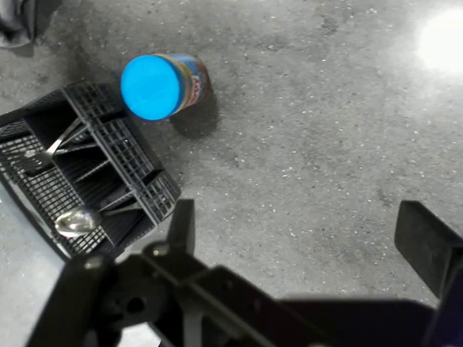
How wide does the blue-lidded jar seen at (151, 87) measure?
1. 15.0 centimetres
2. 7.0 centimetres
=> 2
